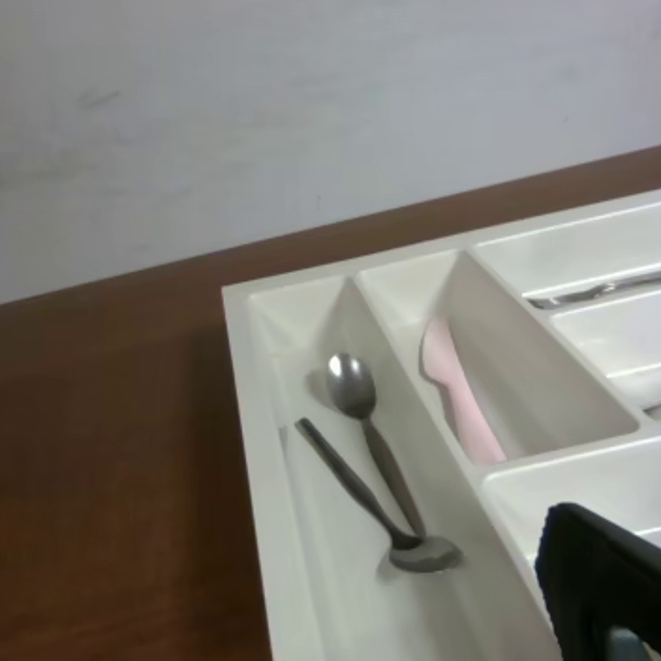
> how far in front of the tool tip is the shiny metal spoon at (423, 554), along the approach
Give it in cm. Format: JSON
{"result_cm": 12.6}
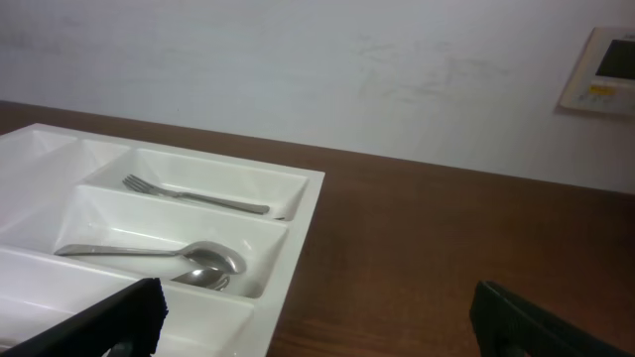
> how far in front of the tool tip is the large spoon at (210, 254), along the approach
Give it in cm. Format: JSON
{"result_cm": 19.6}
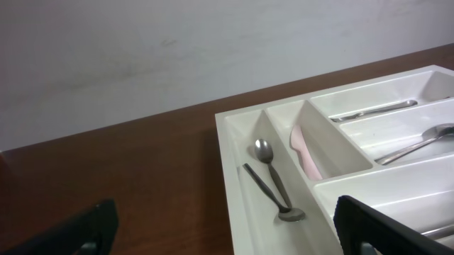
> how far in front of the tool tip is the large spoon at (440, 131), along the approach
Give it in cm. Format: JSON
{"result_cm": 23.6}
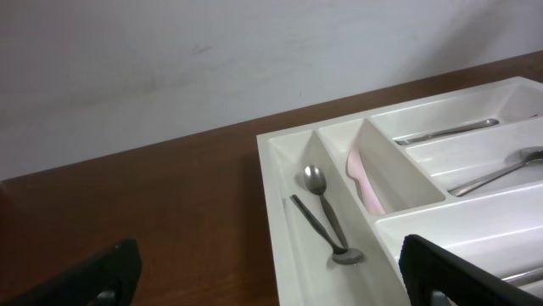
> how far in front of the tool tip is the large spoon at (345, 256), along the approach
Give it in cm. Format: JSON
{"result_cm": 12.9}
